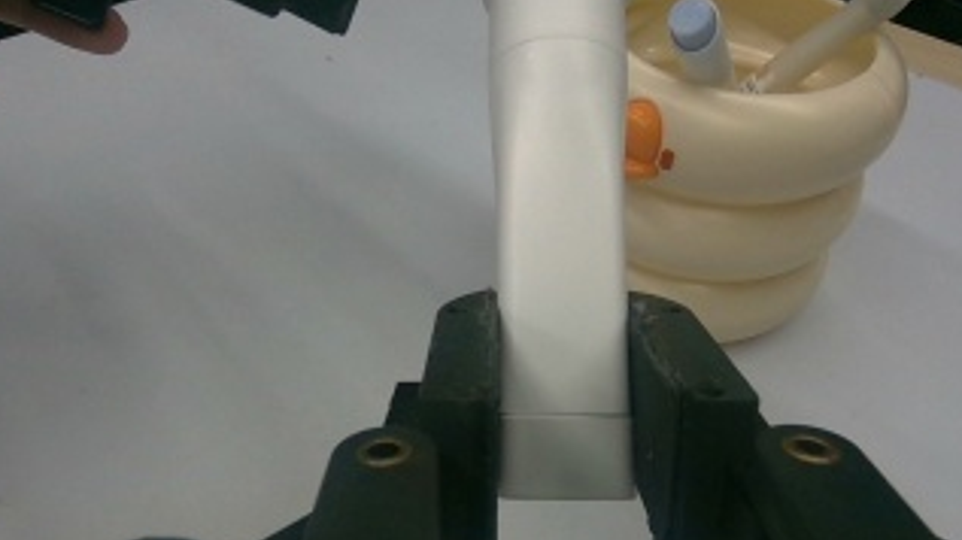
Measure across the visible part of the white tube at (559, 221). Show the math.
Actual size ≈ 1.6 cm
Endpoints: (503, 221), (621, 221)
Size in the image = 621 − 503 = 118 px
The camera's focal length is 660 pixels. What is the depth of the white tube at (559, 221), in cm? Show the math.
Depth = focal length × actual size ÷ size in the image = 660 × 1.6 ÷ 118 = 8.9 cm
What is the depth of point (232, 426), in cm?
21.9
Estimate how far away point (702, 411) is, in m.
0.068
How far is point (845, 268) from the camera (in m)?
0.265
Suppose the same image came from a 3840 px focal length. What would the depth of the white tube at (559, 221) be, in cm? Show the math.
Depth = focal length × actual size ÷ size in the image = 3840 × 1.6 ÷ 118 = 52.1 cm
